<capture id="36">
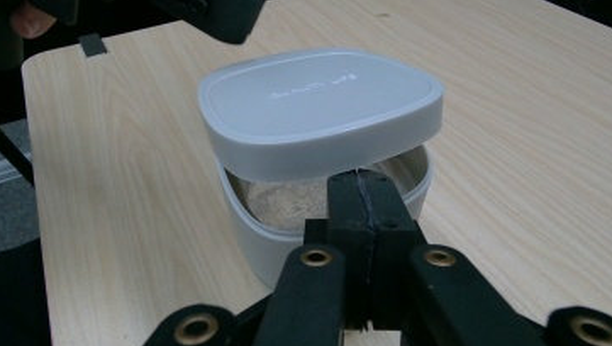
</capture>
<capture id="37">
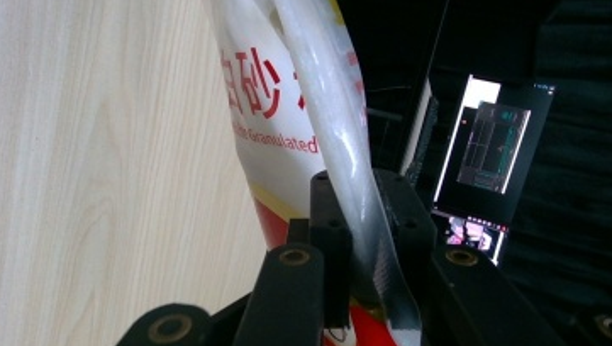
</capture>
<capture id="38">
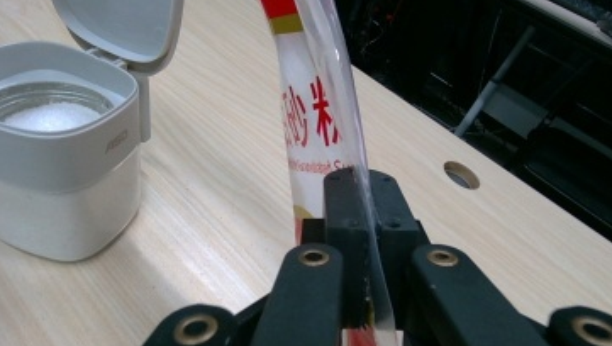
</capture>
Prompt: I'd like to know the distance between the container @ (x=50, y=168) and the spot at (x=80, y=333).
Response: ~9.4 centimeters

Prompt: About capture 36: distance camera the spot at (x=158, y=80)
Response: ~35.4 centimeters

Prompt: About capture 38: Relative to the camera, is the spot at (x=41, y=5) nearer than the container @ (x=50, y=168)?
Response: nope

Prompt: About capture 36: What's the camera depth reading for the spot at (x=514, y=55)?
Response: ~37.6 centimeters

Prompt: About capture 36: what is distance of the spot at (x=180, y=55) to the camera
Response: ~38.5 centimeters

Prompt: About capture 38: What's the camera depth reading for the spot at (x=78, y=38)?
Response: ~22.6 centimeters

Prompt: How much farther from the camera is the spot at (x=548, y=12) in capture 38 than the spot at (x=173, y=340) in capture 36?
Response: 93.0 centimeters

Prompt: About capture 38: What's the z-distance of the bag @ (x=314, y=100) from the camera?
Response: ~12.0 centimeters

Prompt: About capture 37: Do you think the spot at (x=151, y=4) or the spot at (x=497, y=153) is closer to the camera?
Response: the spot at (x=151, y=4)

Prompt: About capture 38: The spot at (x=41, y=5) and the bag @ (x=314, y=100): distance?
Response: ~47.1 centimeters

